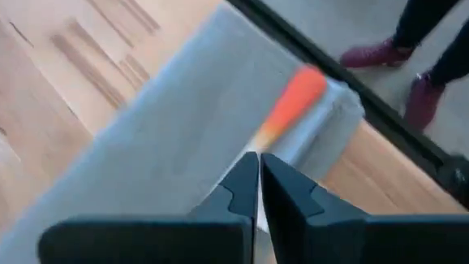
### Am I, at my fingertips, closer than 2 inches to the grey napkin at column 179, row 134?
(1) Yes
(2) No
(2) No

